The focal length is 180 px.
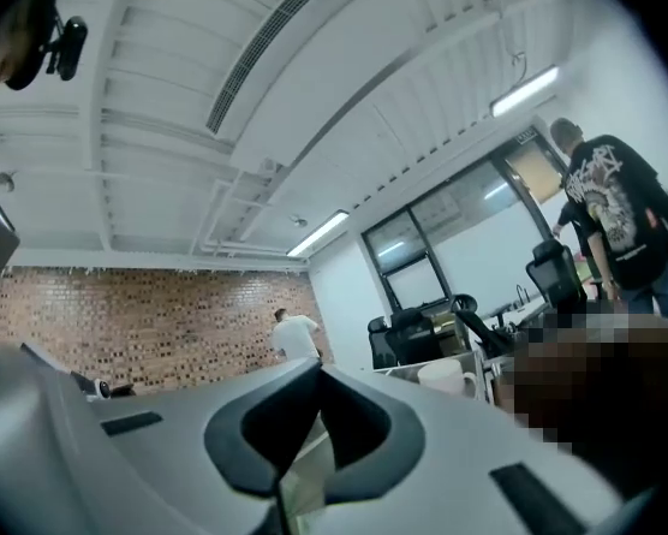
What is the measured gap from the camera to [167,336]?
1528 millimetres

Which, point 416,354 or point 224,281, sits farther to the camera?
point 224,281

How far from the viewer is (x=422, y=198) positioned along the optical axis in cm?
266.4

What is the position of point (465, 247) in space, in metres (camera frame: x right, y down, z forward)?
(1.872, -0.292, 2.284)

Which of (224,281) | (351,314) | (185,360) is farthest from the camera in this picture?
(351,314)

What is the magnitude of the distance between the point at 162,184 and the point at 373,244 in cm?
313.3

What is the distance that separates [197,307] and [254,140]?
2.12 meters

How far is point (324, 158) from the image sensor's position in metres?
1.83

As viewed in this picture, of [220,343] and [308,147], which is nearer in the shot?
[308,147]

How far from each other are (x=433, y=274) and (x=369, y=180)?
1659 millimetres

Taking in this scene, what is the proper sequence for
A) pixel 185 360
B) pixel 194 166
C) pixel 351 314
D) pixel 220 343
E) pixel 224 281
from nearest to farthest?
1. pixel 194 166
2. pixel 185 360
3. pixel 220 343
4. pixel 224 281
5. pixel 351 314

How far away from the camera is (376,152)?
6.420 ft

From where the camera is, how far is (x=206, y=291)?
7.043 ft

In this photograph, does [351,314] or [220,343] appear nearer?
[220,343]

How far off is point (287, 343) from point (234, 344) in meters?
0.88

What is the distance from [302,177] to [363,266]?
1702mm

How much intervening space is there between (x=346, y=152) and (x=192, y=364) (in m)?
3.08

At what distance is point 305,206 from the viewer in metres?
2.50

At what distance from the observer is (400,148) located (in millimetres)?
1988

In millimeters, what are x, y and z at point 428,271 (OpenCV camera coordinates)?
(1438, 51, 2610)

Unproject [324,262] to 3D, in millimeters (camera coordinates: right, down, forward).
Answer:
(-177, -96, 3548)

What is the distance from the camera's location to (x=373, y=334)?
80.24 inches

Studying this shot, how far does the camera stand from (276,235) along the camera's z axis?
114.16 inches
